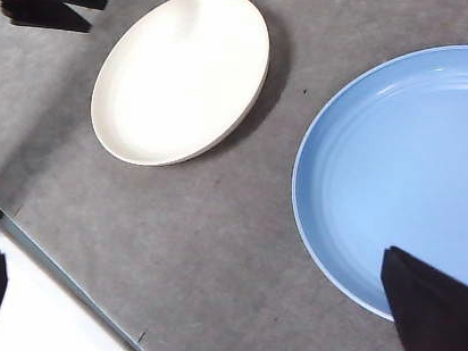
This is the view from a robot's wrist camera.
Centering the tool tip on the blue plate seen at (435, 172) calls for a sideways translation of 0.165 m to the right.
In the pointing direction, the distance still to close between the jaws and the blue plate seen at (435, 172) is 0.218 m.
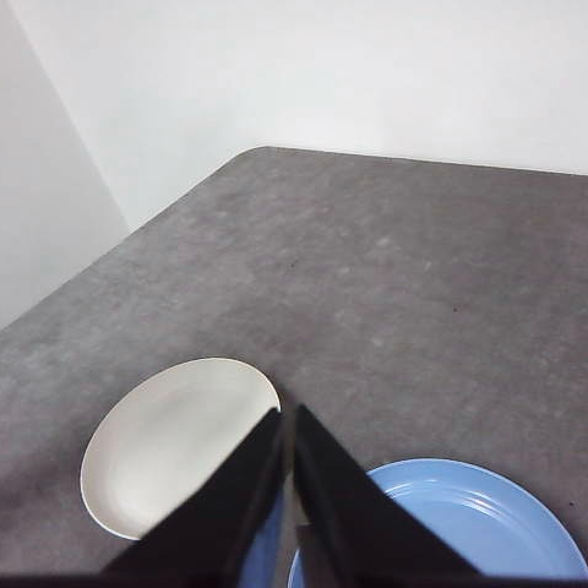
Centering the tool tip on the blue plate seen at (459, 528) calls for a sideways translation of 0.129 m to the right.
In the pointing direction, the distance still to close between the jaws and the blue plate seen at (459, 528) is 0.215 m.
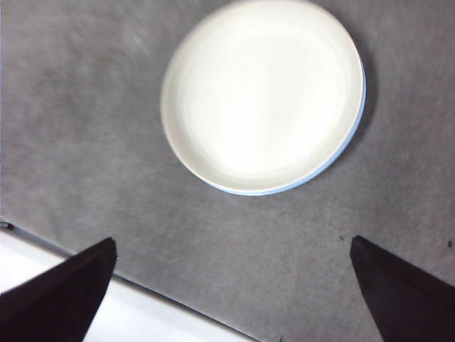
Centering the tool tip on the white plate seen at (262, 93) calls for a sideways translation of 0.031 m to the right.
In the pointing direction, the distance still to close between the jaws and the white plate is 0.244 m.
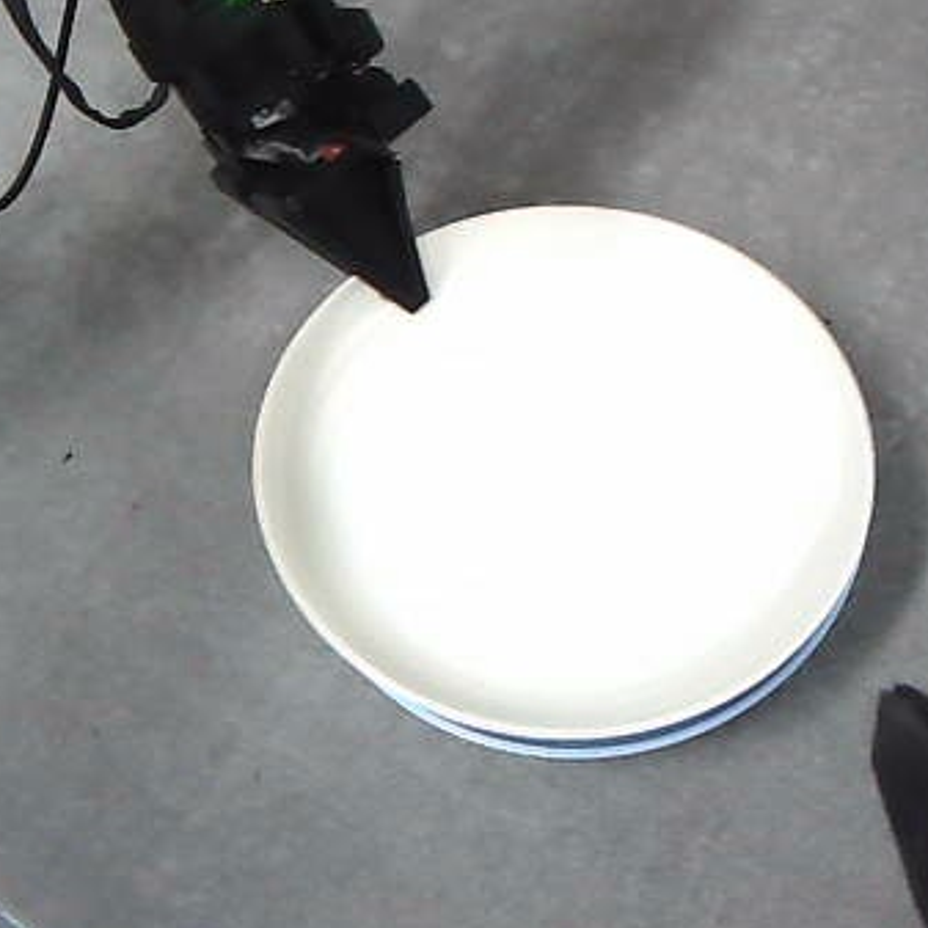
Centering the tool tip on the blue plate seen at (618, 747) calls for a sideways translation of 0.063 m to the right.
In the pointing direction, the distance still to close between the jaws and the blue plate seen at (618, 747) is 0.227 m.
